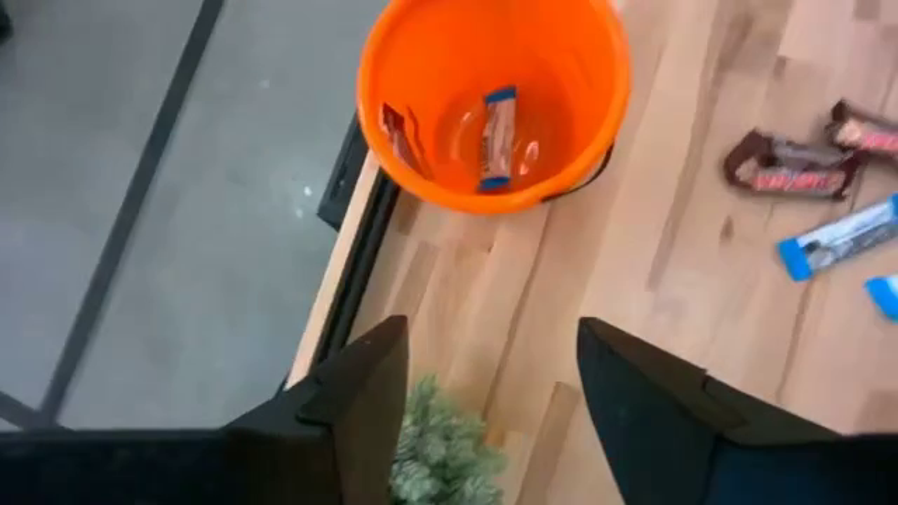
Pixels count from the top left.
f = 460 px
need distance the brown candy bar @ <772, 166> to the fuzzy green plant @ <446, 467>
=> Looks like 33.4cm.
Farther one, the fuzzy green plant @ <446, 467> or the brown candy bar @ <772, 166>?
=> It's the brown candy bar.
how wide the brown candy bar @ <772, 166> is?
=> I'd put it at 4.0cm.
